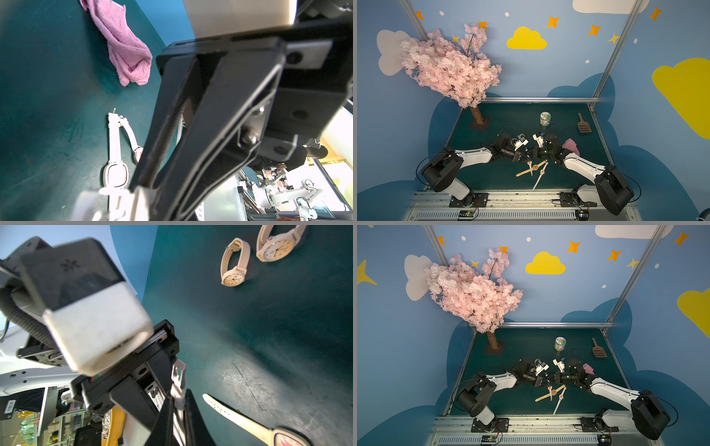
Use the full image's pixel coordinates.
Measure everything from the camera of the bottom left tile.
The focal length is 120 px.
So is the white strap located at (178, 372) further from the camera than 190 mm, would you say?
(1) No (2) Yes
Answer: 1
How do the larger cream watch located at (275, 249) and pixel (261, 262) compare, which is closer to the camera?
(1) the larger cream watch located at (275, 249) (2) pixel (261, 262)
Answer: 1
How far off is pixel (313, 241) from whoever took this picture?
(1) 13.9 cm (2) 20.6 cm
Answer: 1
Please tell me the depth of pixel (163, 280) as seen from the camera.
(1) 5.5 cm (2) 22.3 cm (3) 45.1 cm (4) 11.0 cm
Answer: 3
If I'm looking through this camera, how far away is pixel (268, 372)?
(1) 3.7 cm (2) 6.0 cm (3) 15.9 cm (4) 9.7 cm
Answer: 3
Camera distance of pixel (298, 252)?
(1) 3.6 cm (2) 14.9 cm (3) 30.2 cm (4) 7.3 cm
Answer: 2
